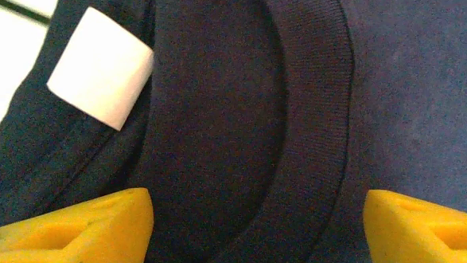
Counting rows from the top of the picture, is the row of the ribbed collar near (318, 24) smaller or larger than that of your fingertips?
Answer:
smaller
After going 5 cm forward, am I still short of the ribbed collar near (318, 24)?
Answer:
no
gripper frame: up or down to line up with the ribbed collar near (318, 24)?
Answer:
up
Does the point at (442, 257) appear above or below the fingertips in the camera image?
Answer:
below
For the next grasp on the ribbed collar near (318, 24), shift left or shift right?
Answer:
right
